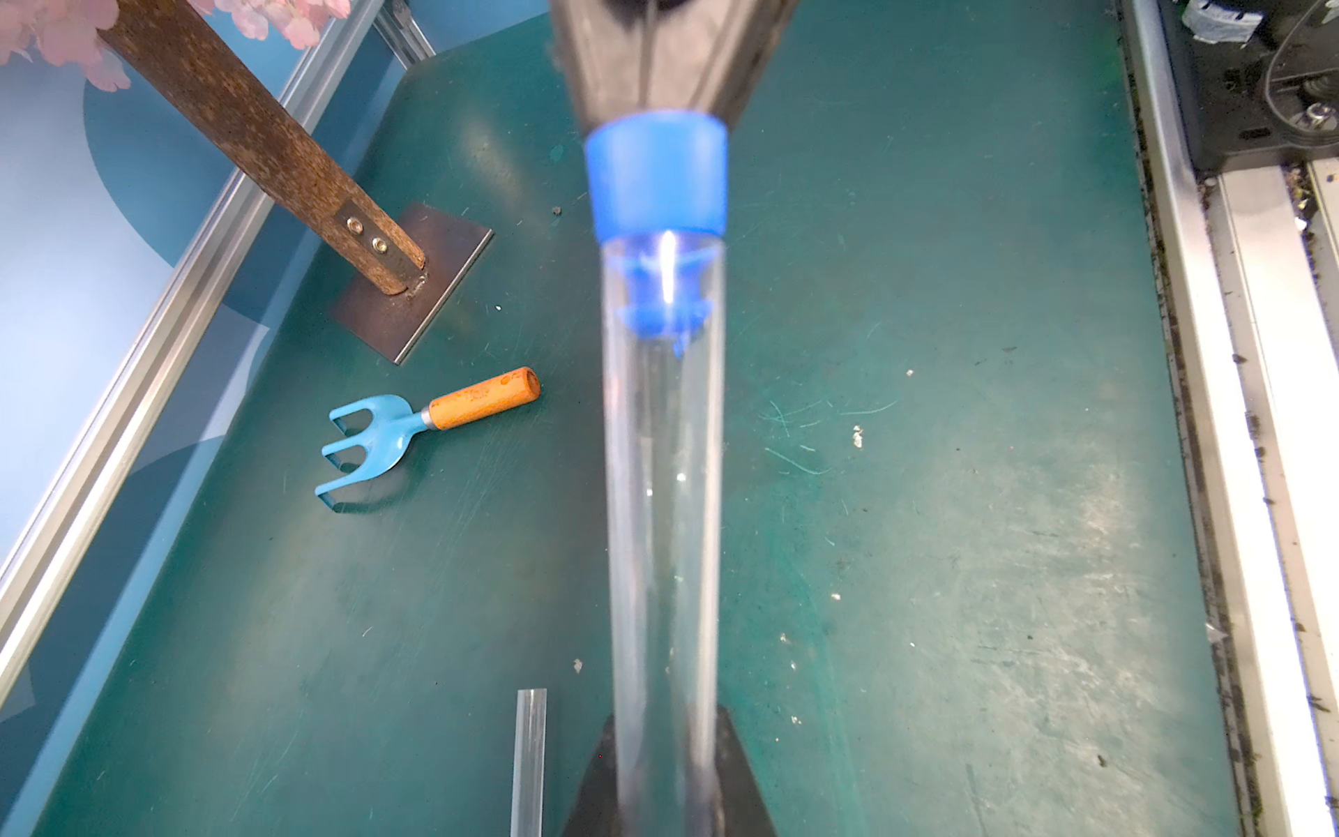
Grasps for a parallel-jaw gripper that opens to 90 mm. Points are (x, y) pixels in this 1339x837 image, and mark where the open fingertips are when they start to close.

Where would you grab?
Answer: [[369, 505], [421, 389]]

